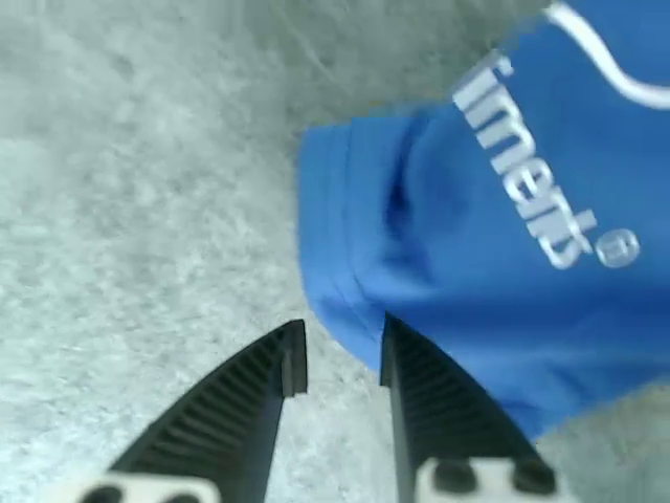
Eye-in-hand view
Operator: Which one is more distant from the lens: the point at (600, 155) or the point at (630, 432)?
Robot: the point at (630, 432)
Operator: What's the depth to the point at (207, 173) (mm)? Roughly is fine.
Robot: approx. 158 mm
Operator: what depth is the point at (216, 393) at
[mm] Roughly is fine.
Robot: approx. 100 mm
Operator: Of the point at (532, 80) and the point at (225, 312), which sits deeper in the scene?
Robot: the point at (225, 312)
